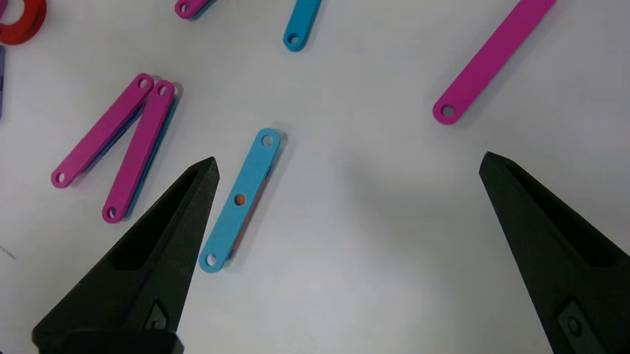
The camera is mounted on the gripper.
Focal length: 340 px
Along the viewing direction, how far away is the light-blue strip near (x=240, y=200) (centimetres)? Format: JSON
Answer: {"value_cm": 26.7}
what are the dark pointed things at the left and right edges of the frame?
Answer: They look like the gripper's own fingers.
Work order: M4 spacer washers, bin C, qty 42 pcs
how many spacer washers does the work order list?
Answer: The work order lists 42 pcs of M4 spacer washers.
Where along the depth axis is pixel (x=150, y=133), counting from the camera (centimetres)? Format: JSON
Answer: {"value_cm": 28.9}
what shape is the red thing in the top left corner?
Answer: round, ring-like
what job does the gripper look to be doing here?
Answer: probably picking up or sorting flat parts
